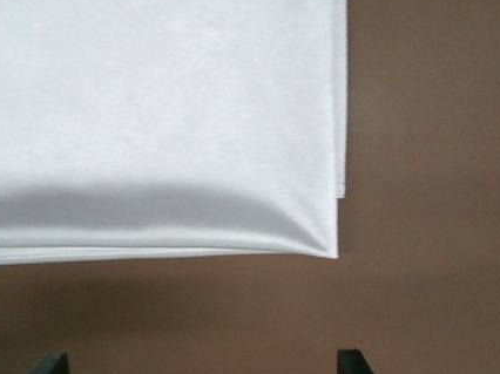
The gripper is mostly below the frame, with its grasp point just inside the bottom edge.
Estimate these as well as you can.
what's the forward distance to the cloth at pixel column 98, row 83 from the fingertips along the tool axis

The gripper's remaining advance to be level with the cloth at pixel column 98, row 83 is 14.1 cm.

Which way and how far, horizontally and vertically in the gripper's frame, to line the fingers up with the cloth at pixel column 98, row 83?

To center the cloth at pixel column 98, row 83 on the tool axis, the gripper moves 7.6 cm left and 11.3 cm up.

